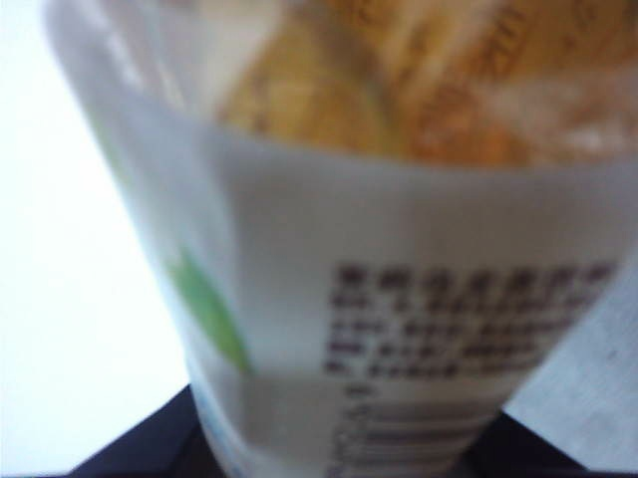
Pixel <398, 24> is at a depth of 19 centimeters.
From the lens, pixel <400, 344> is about 19 centimeters away.
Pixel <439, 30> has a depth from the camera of 19 centimeters.
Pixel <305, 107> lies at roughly 18 centimeters from the camera.
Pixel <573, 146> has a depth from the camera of 17 centimeters.
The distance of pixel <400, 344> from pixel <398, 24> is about 13 centimeters.
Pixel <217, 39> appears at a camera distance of 19 centimeters.
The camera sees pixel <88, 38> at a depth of 21 centimeters.
